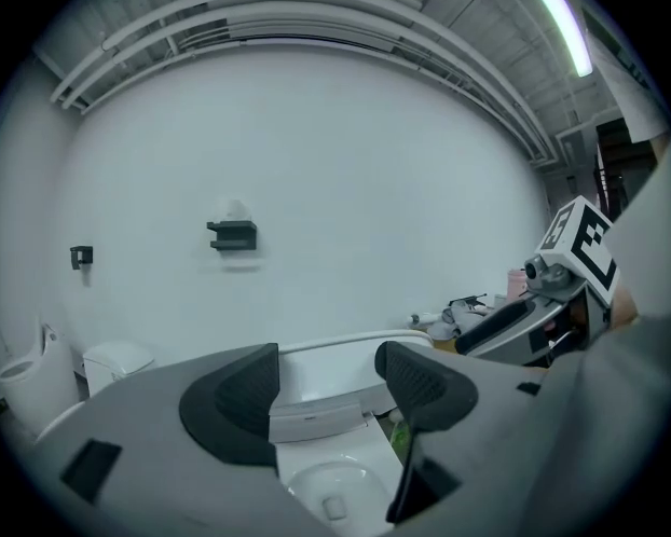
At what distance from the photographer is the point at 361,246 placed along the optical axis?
2.318 feet

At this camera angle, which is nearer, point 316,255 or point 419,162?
point 316,255

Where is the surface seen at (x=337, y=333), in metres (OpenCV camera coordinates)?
(0.007, 0.292, 0.698)

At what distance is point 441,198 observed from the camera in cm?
80.7

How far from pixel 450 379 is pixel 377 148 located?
3.141 ft

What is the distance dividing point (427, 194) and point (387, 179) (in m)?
0.26

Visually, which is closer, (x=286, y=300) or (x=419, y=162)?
(x=286, y=300)

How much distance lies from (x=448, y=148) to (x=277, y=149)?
1.10m

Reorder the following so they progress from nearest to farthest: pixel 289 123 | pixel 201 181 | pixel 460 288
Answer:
pixel 201 181, pixel 289 123, pixel 460 288

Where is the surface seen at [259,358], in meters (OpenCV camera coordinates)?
(-0.037, 0.044, 0.069)

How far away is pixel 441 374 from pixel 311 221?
26.28 inches

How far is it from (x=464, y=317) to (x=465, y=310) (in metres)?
0.06

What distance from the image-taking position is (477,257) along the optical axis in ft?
2.91

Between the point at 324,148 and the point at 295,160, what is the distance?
0.15 m

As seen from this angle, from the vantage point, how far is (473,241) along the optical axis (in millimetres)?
874

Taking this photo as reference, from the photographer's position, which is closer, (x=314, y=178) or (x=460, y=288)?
(x=314, y=178)

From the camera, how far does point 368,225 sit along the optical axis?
71.0 cm

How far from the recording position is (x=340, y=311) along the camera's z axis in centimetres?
69.7

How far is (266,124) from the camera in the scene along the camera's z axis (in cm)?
59.2

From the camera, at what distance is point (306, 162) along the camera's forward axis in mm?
642

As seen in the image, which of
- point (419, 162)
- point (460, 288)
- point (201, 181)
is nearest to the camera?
point (201, 181)

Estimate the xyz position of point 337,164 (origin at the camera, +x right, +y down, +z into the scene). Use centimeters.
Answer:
(0.8, -48.0, 67.1)

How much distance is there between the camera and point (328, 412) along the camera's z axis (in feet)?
1.34
